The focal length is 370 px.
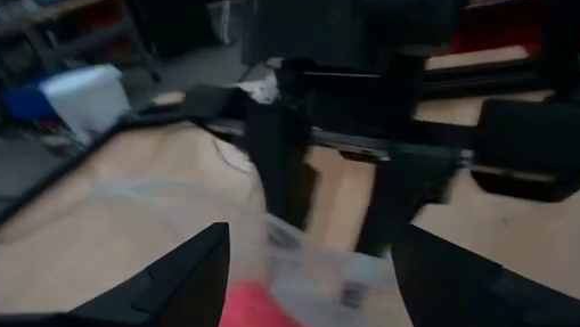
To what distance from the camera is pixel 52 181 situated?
0.590m

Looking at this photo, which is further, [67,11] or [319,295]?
[67,11]

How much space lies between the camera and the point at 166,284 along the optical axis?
2.63 inches

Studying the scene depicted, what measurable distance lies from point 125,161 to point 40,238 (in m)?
0.185

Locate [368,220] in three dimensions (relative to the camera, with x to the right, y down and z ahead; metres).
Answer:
(0.033, 0.024, 0.154)

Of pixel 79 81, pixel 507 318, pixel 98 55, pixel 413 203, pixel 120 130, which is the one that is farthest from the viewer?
pixel 98 55

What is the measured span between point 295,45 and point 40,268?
0.435 meters

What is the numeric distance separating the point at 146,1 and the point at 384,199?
4.524 m

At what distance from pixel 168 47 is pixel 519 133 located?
183.35 inches

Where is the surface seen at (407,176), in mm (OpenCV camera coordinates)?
(45, 5, 144)

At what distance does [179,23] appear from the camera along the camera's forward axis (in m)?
4.254

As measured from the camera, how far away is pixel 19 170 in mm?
2980

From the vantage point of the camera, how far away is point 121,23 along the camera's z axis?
3.774m

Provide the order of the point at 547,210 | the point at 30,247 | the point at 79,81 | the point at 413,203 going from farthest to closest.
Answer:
the point at 79,81
the point at 30,247
the point at 547,210
the point at 413,203

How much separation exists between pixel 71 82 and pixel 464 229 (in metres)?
2.449

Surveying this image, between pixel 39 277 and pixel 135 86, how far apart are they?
3.955 m

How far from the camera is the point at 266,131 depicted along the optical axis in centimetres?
17.4

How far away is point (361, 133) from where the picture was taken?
0.553ft

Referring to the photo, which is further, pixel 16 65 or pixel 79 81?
pixel 16 65

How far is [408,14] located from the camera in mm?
110

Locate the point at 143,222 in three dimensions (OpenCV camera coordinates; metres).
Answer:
(-0.178, 0.072, 0.438)

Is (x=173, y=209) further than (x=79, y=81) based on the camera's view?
No

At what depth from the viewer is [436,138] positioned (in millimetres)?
156
